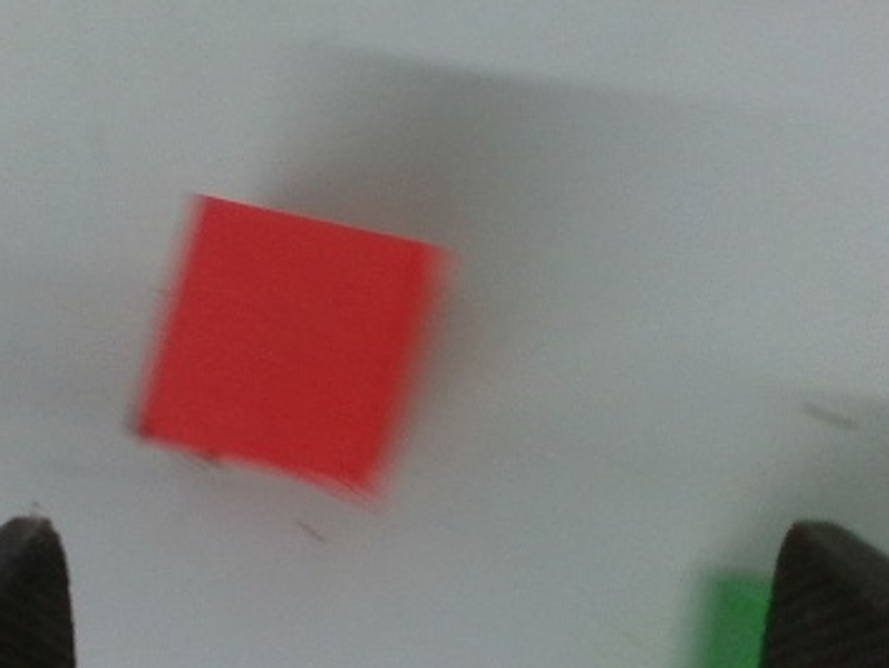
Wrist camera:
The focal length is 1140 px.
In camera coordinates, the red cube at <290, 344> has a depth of 0.180 m.
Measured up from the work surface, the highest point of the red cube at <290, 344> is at 0.094 m.
